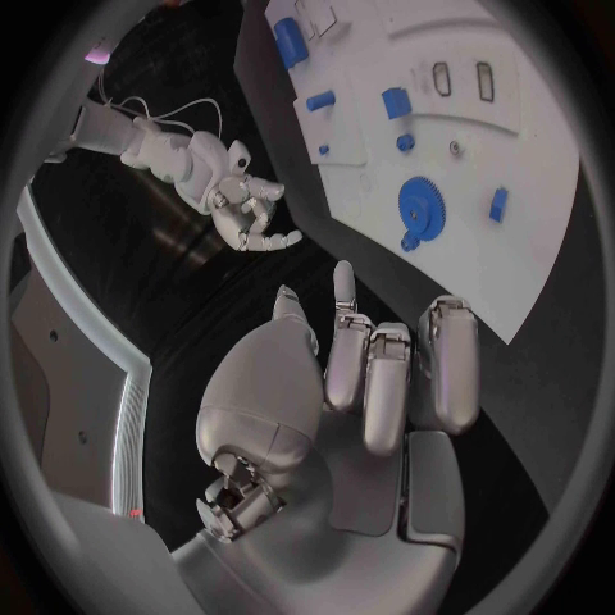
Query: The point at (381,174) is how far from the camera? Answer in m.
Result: Maybe 0.175 metres.
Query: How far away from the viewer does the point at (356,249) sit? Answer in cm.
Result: Close to 32.4 centimetres.
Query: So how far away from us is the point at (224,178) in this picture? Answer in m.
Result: I'd estimate 0.276 metres.
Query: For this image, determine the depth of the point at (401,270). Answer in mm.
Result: The camera is 232 millimetres from the point at (401,270).
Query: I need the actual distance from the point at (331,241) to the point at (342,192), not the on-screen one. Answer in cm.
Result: I'd say 15.5 centimetres.
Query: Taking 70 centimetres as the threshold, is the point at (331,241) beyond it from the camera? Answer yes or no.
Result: No.
